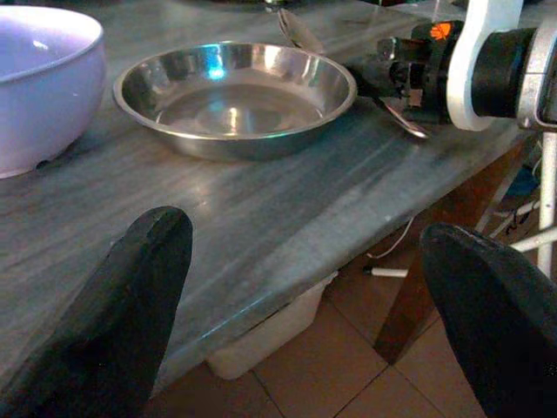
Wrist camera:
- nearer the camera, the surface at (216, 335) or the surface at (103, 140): surface at (216, 335)
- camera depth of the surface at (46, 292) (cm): 14.9
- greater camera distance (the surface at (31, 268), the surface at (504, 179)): surface at (504, 179)
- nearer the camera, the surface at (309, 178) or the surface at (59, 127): surface at (59, 127)
